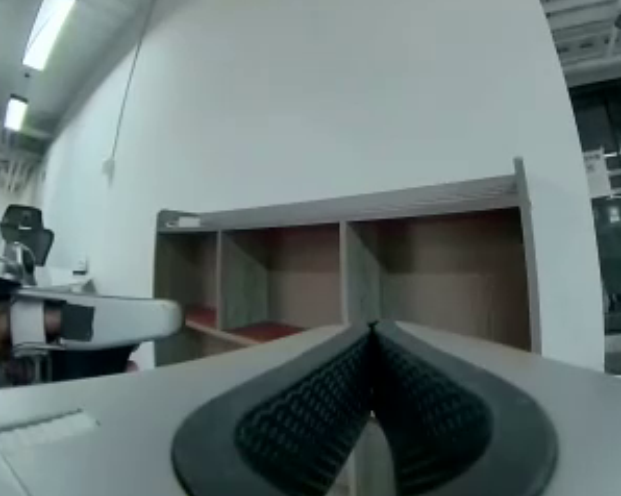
depth of point (336, 344)
Answer in metres.
=> 0.103
depth of point (407, 242)
Answer in metres.
=> 0.526
depth of point (332, 182)
Answer in metres.
=> 0.629
